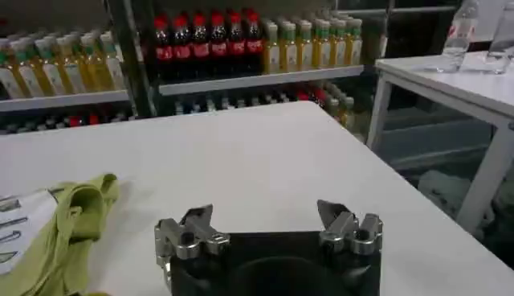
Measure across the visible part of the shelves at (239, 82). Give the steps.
Actual size ≈ 87.2 cm
Edges: (160, 91), (364, 69)
Size in pixels = √((364 - 160)² + (91 - 69)²) = 205 px
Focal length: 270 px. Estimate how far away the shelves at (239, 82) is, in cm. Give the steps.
Depth = focal length × actual size / size in pixels = 270 × 87.2 / 205 = 114.8 cm
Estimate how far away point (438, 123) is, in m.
2.187
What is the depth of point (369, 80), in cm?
123.4
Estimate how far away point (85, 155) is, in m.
0.474
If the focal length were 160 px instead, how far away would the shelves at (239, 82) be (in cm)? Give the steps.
Depth = focal length × actual size / size in pixels = 160 × 87.2 / 205 = 68.1 cm
